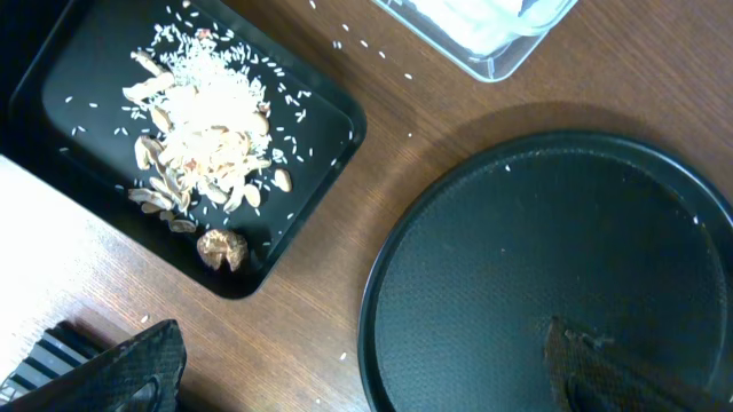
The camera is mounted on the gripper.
Question: distance left right from fingers to the black rectangular tray at <83, 68>? (in mm)
Answer: 236 mm left

Question: How far forward, along the gripper's axis, is the black rectangular tray at <83, 68> from the tips of the jaws? (in mm)
Answer: ~255 mm

Question: Looking through the wrist camera, do I go up or down to face the black rectangular tray at <83, 68> head-on?
Answer: up

